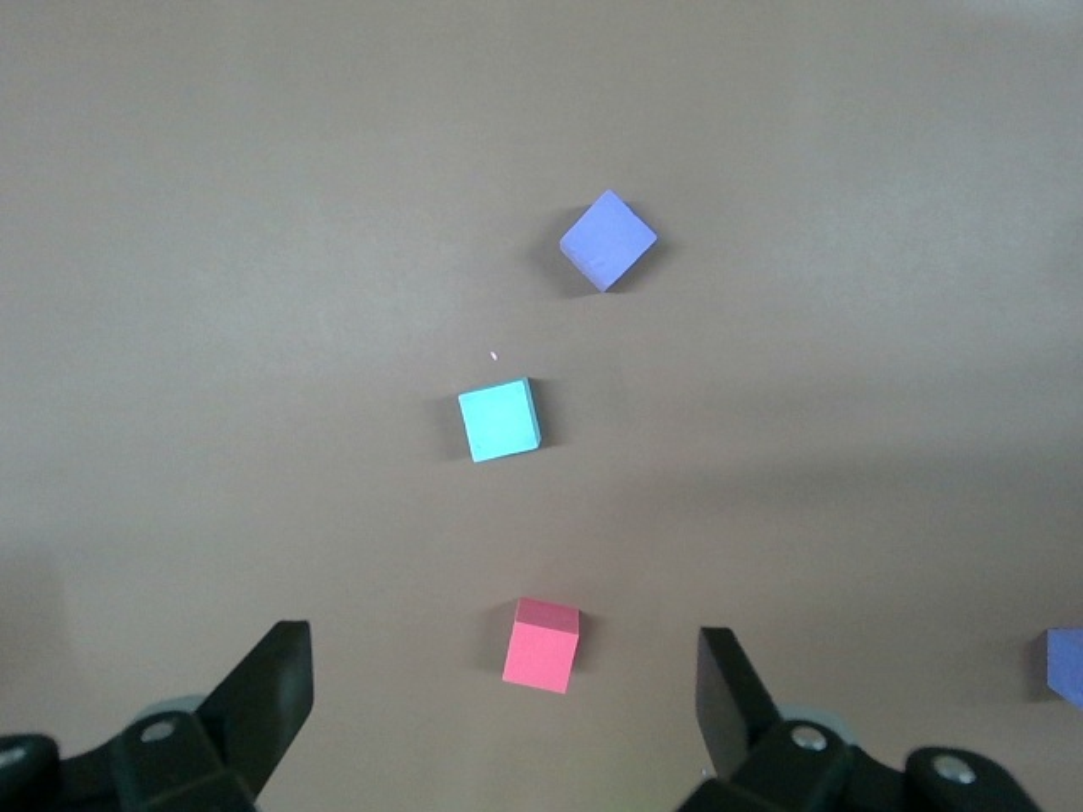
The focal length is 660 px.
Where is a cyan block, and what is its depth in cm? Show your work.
Position in the image: (500, 422)
Edges: (463, 429), (538, 412)
Apparent size = √((538 − 463)² + (429 − 412)²) = 77 px
Real size ≈ 6.7 cm
Distance from the camera = focal length × real size / apparent size = 660 × 6.7 / 77 = 57.4 cm
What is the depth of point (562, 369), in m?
0.633
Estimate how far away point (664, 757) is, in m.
0.677
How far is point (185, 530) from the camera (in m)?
0.659
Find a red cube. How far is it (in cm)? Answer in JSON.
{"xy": [542, 643], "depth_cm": 60.7}
